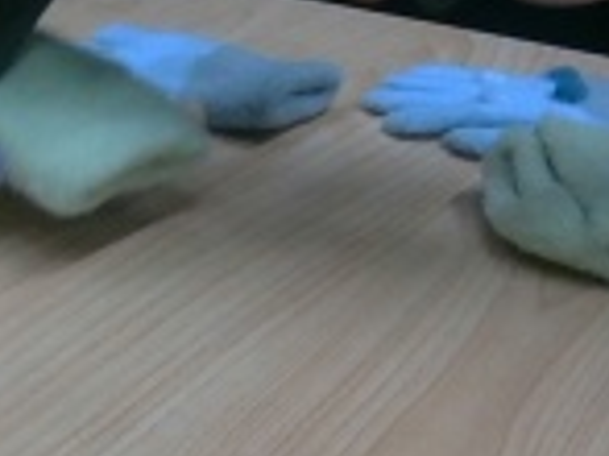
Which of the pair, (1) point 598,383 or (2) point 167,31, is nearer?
(1) point 598,383

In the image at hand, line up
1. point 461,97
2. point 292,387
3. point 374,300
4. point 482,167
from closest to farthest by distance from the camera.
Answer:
point 292,387 → point 374,300 → point 482,167 → point 461,97

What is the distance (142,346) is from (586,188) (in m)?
0.134

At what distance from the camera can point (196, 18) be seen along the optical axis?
492 millimetres

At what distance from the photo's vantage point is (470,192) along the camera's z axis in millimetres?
324

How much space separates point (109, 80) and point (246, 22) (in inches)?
9.27

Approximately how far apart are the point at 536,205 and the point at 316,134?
0.106 meters

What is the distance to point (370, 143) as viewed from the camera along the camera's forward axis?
0.357 meters

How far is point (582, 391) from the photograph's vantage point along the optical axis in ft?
0.751

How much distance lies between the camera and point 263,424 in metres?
0.202

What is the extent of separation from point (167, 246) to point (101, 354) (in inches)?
2.33

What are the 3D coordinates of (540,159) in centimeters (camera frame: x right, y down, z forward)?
(6.8, -1.9, 29.4)

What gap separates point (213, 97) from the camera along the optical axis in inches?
13.81

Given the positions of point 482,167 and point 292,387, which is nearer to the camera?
point 292,387

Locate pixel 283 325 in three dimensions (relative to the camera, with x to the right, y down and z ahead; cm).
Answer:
(-0.6, 2.6, 24.0)

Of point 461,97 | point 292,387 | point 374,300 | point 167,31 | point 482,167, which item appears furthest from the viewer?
point 167,31

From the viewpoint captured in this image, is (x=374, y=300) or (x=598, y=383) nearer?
(x=598, y=383)

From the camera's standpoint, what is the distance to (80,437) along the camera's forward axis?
189 millimetres

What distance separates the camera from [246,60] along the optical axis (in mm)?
386

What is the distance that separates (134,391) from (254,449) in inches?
1.31

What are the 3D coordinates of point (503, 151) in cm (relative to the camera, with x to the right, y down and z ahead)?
(6.1, -2.3, 31.0)

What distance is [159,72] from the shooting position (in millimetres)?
380

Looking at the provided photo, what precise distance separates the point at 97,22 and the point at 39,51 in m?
0.225
